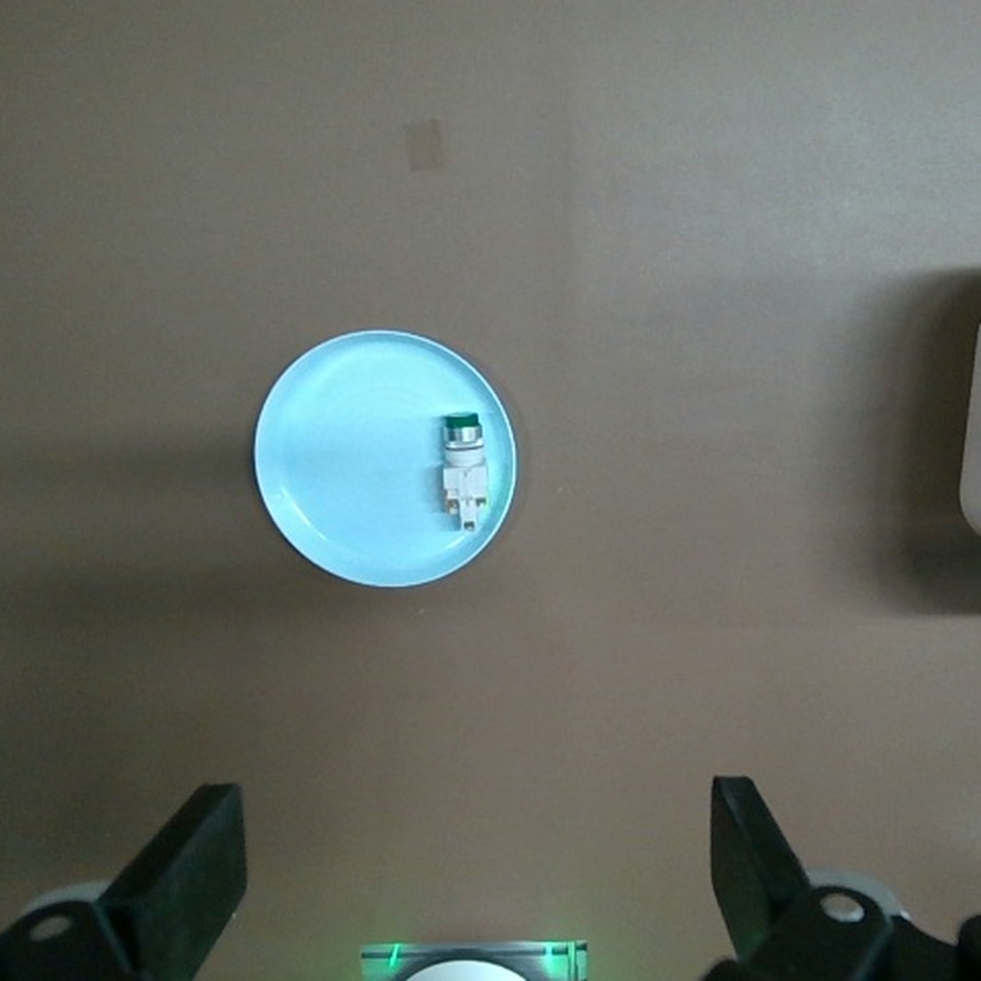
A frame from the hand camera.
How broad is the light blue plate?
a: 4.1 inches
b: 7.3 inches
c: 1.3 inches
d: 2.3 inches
b
